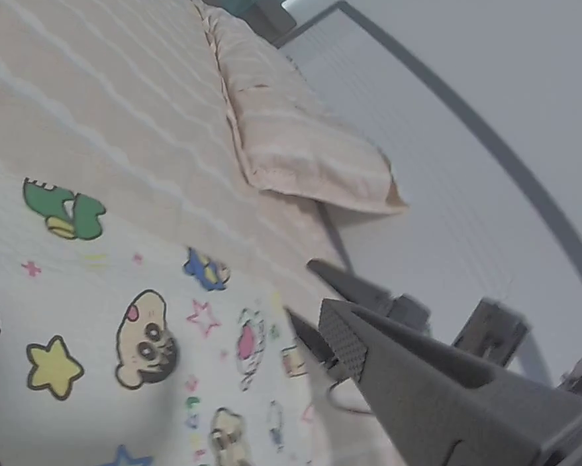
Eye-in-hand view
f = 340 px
camera-to-pixel (287, 191) distance:
60.4 centimeters
pixel (157, 254) depth from viewpoint:
19.2 centimeters
Euclidean distance pixel (290, 79) to pixel (24, 439):
91.3 centimeters
closest to lens, pixel (229, 441) or pixel (76, 10):
Pixel (229, 441)
